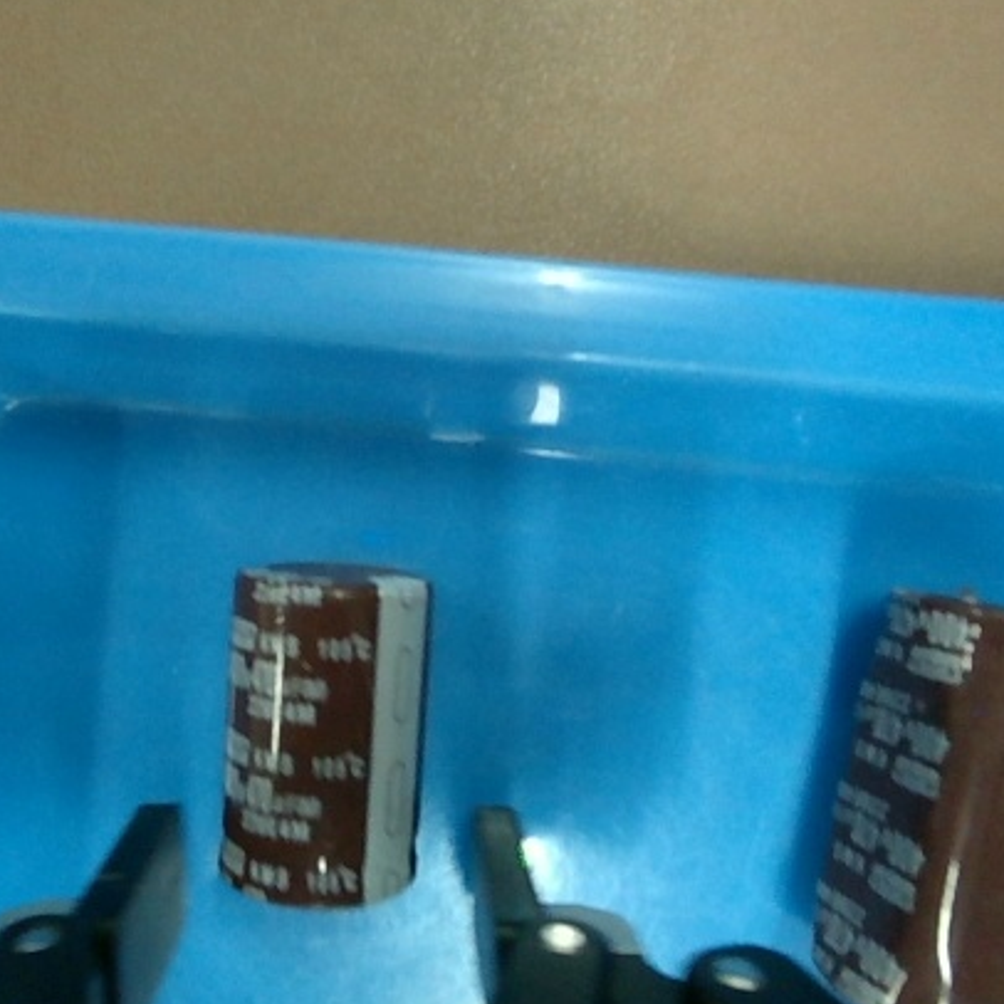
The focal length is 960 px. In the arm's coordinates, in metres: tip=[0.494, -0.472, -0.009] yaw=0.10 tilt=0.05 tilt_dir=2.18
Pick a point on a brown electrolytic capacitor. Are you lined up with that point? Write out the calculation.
Brown electrolytic capacitor: pixel (965, 792)
Spot straight below the gripper: (323, 892)
Error right in the picture ≈ 0.092 m
Error up in the picture ≈ 0.026 m
Picture right, in the arm's axes = (cos(yaw), sin(yaw)) = (cos(0.10), sin(0.10)) = (0.995, 0.100)
Picture up, in the arm's axes = (-sin(yaw), cos(yaw)) = (-0.100, 0.995)
Move = error right × picture right + error up × picture up = 0.092 × (0.995, 0.100) + 0.026 × (-0.100, 0.995) = (0.089, 0.035) m
Target = tip + move = (0.494, -0.472) + (0.089, 0.035) = (0.583, -0.437) m
Distance to move = √(0.089² + 0.035²) = 0.096 m
Lined up (within 0.02 m)? 0.096 ≥ 0.02, so no
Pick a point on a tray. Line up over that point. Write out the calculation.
Tray: pixel (11, 438)
Spot straight below the gripper: (323, 892)
Error right in the picture ≈ -0.048 m
Error up in the picture ≈ 0.079 m
Picture right, in the arm's axes = (cos(yaw), sin(yaw)) = (cos(0.10), sin(0.10)) = (0.995, 0.100)
Picture up, in the arm's axes = (-sin(yaw), cos(yaw)) = (-0.100, 0.995)
Move = error right × picture right + error up × picture up = -0.048 × (0.995, 0.100) + 0.079 × (-0.100, 0.995) = (-0.056, 0.074) m
Target = tip + move = (0.494, -0.472) + (-0.056, 0.074) = (0.438, -0.398) m
Distance to move = √((-0.056)² + 0.074²) = 0.093 m
Lined up to begin with (within 0.02 m)? 0.093 ≥ 0.02, so no
